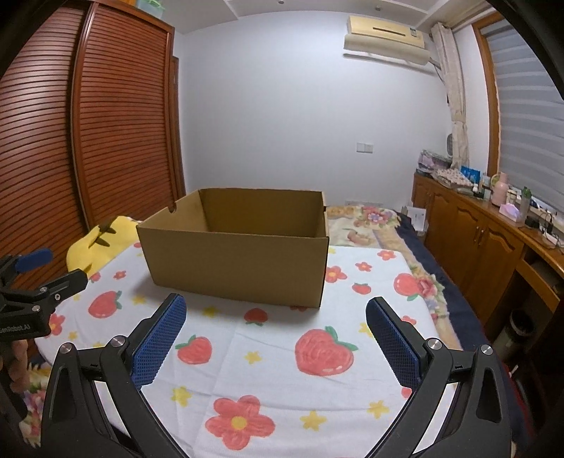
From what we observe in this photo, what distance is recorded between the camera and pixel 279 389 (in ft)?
0.641

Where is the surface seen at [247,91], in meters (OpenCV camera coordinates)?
(-0.287, -1.418, 1.817)

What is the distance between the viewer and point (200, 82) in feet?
5.930

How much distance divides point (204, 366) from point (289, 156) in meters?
2.089

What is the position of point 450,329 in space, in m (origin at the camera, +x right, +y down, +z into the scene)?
(0.566, 0.314, 0.483)

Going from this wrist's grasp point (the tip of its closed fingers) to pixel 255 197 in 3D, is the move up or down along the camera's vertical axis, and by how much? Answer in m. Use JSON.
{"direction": "up", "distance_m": 0.119}

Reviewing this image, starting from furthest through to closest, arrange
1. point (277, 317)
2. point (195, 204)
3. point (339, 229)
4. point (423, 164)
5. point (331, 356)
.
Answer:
point (423, 164), point (339, 229), point (195, 204), point (277, 317), point (331, 356)

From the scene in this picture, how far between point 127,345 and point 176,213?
401 mm

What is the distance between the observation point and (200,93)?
187.0cm

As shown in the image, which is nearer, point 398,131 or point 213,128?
point 398,131

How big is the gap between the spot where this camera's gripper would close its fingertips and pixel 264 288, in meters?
0.189

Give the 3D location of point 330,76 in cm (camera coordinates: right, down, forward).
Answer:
(51.5, -150.5, 163.6)

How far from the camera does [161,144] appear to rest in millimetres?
1116

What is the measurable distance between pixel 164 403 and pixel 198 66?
2629mm

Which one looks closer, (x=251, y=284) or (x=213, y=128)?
(x=251, y=284)

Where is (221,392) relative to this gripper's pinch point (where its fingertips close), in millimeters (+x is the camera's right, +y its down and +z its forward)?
(-62, 142, 59)

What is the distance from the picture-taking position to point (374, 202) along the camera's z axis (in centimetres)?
213.8

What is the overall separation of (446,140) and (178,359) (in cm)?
268.4

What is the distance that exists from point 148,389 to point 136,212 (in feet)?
3.363

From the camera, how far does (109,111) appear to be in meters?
0.651

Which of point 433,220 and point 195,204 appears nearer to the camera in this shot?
point 195,204

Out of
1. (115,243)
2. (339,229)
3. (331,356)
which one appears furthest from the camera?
(339,229)

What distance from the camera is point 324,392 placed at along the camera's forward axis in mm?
189

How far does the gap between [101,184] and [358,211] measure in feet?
4.843

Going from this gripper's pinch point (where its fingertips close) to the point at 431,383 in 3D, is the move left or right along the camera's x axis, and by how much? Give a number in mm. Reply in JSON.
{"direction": "right", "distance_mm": 46}

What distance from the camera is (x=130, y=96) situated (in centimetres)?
75.3

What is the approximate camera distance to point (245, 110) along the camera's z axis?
75.42 inches
